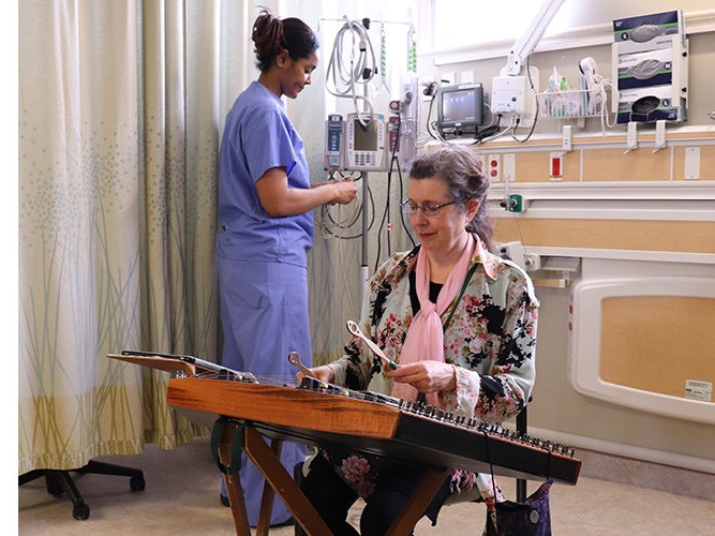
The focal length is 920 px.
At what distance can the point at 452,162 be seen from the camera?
6.96 feet

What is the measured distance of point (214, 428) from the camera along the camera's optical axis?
1740 mm

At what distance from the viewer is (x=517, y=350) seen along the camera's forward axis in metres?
2.00

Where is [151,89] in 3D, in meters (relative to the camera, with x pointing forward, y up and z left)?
(3.17, 0.61, 0.70)

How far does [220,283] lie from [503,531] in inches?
64.4

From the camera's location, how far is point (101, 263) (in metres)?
3.10

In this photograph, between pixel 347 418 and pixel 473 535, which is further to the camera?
pixel 473 535

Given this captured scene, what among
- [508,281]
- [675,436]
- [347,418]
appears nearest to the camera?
[347,418]

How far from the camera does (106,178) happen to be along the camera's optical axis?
3088mm

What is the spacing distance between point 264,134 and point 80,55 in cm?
65

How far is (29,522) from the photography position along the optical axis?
3.01 m

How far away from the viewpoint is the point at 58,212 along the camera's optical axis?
2.91 metres

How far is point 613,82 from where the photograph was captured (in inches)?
138

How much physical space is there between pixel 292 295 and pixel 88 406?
0.76m

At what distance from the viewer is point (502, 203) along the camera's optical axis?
379 cm

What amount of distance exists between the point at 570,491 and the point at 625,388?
1.44ft

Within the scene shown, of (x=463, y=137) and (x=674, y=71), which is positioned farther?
(x=463, y=137)

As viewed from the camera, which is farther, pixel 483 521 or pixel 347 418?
pixel 483 521

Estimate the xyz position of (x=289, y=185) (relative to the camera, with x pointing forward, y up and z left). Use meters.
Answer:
(3.10, 0.27, 0.23)

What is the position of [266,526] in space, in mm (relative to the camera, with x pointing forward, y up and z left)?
(1871, -523, 184)

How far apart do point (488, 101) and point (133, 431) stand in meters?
1.98

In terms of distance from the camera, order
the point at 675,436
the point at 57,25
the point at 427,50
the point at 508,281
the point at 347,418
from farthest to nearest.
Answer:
the point at 427,50 > the point at 675,436 > the point at 57,25 > the point at 508,281 > the point at 347,418

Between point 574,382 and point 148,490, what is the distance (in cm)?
168
